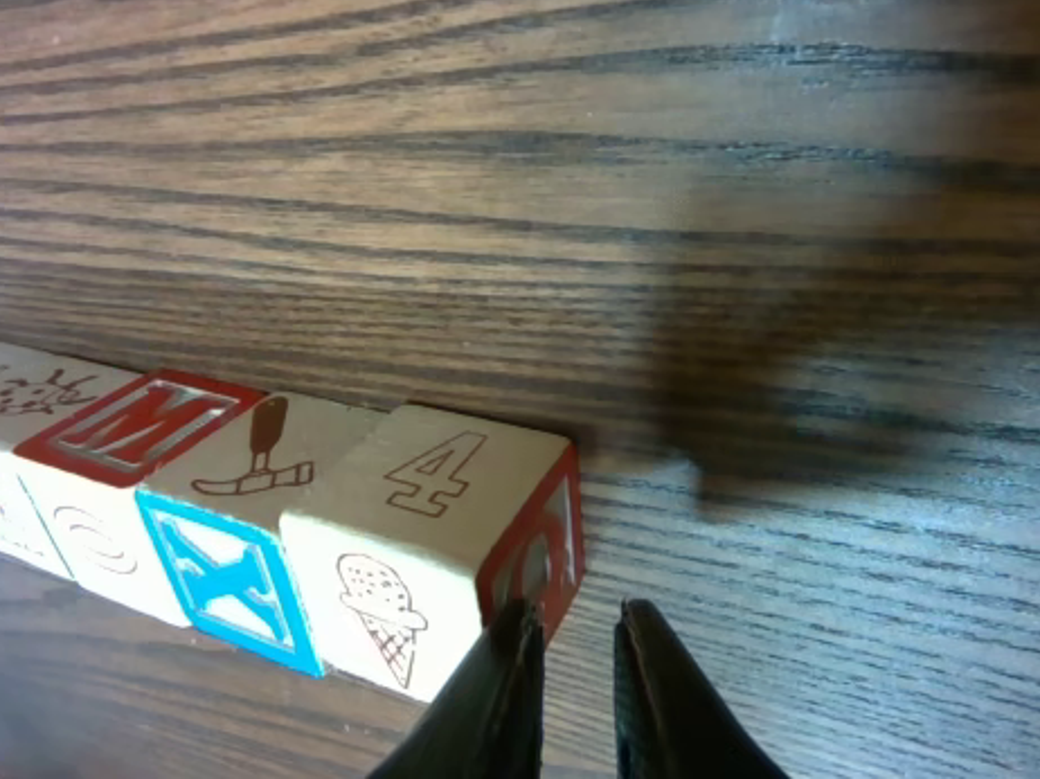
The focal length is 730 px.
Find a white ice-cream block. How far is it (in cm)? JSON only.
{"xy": [433, 532], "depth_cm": 9.1}
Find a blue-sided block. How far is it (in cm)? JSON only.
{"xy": [223, 561], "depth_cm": 10.6}
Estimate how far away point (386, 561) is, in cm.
9.1
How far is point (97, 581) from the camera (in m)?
0.128
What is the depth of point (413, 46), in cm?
8.8
